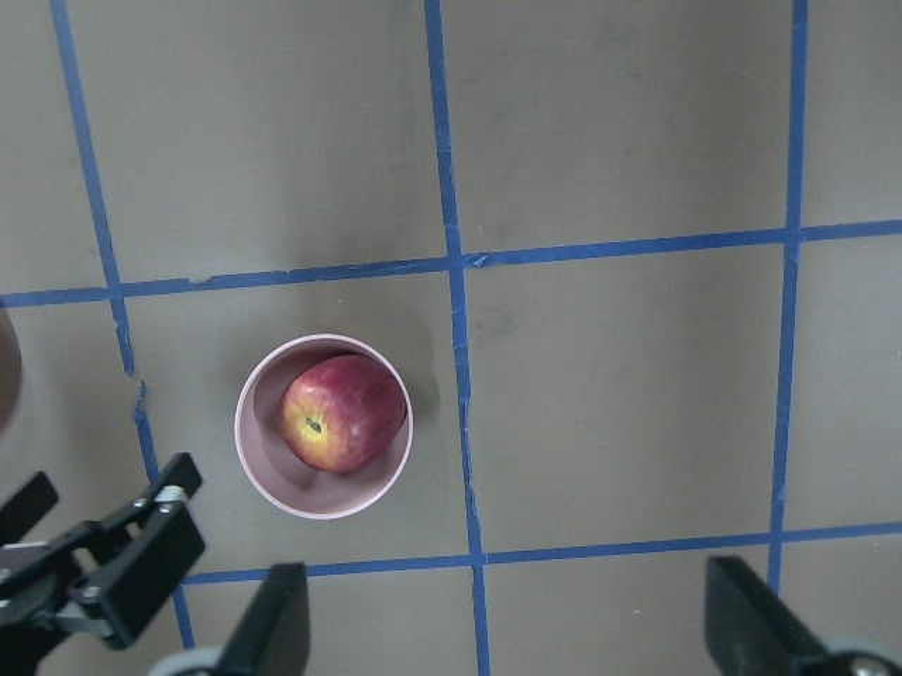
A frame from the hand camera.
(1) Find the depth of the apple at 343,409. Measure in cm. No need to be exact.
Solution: 43 cm, roughly.
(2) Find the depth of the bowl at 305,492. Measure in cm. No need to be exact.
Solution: 47 cm, roughly.
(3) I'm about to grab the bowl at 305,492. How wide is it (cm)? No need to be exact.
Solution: Just about 12 cm.
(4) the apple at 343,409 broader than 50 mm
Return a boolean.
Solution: True
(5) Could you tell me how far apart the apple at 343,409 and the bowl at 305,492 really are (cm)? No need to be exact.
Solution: About 9 cm.
